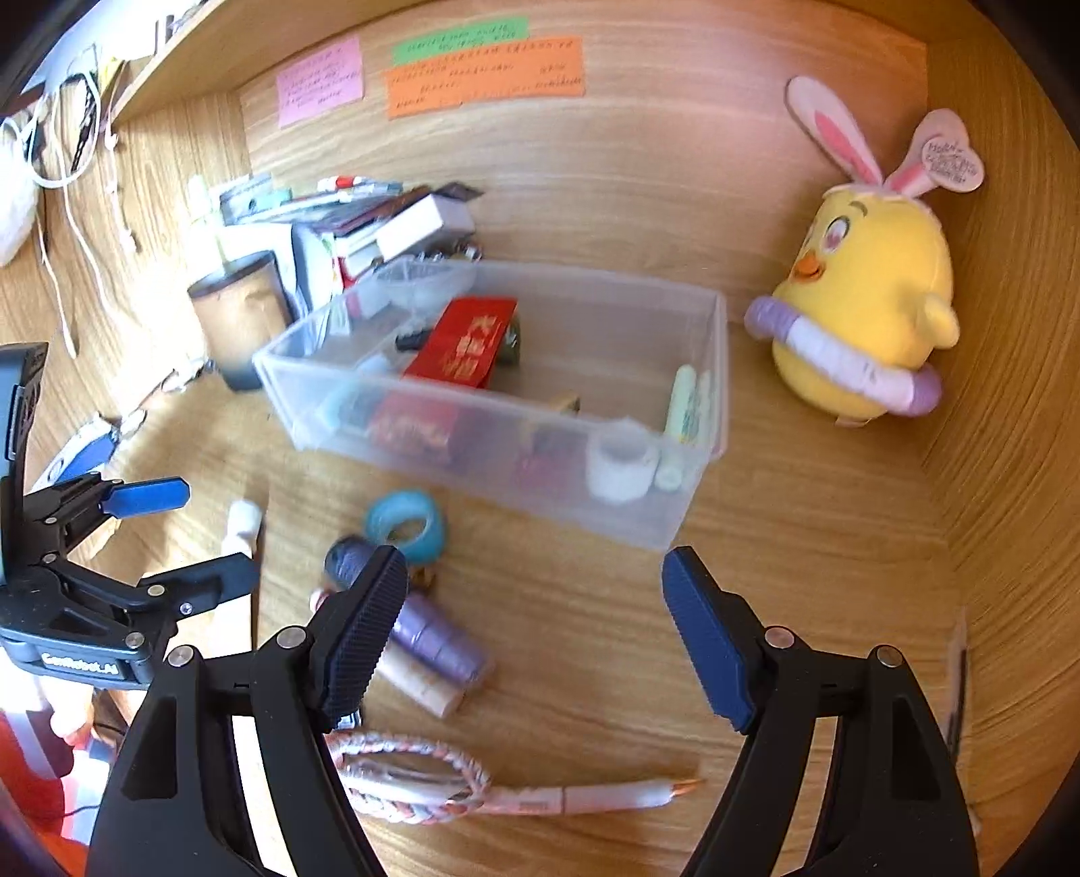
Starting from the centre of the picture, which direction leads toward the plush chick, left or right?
Right.

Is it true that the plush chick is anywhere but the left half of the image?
Yes.

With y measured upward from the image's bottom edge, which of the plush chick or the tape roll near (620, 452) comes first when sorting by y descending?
The plush chick.

